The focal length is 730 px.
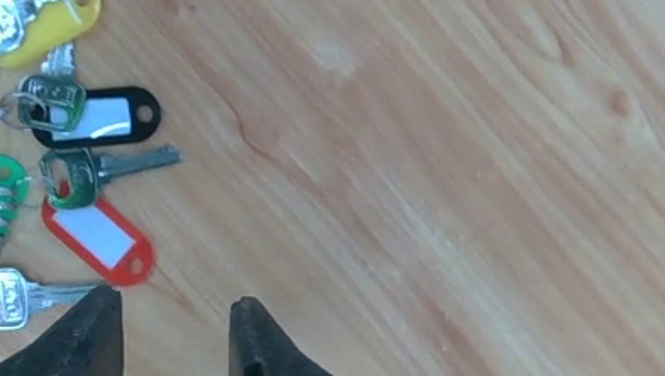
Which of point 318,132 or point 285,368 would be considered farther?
point 318,132

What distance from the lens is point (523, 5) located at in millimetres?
305

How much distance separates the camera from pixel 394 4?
0.961 feet

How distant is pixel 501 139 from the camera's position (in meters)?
0.30

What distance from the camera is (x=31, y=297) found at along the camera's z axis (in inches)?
10.30

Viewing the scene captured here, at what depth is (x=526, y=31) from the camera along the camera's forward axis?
306 millimetres

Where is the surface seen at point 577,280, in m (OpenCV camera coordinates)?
(0.097, 0.038, 0.315)

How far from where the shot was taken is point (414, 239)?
0.30 meters

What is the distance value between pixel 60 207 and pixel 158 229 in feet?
0.13

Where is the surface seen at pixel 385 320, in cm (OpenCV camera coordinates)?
(2.0, 5.3, 29.7)

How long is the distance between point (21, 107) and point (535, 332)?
0.22m

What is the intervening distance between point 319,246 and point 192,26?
9.8cm

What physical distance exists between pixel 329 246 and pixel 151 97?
90mm

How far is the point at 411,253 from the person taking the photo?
299 millimetres

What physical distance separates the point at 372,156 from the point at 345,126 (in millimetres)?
16

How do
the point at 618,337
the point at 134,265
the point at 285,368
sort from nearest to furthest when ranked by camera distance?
1. the point at 285,368
2. the point at 134,265
3. the point at 618,337

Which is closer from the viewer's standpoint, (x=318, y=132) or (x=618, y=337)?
(x=318, y=132)

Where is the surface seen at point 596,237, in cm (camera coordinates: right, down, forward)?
(10.5, 2.1, 31.6)

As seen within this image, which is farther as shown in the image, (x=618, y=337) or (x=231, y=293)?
(x=618, y=337)

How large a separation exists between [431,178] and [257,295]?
83 millimetres

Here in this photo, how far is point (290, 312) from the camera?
0.29 meters

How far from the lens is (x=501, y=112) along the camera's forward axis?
0.30m

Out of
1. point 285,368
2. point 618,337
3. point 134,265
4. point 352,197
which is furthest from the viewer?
point 618,337
